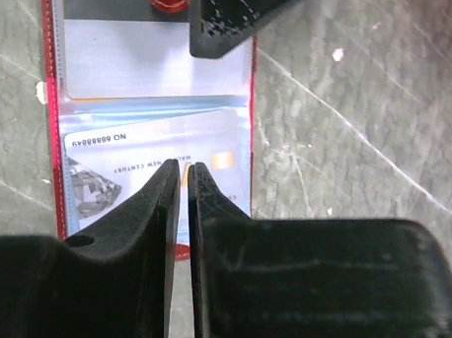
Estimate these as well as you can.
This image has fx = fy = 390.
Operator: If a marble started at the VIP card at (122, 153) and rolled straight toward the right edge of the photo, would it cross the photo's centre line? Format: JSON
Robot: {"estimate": "yes"}
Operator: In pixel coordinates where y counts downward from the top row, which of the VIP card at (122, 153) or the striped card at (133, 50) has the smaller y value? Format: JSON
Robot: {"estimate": "the striped card"}
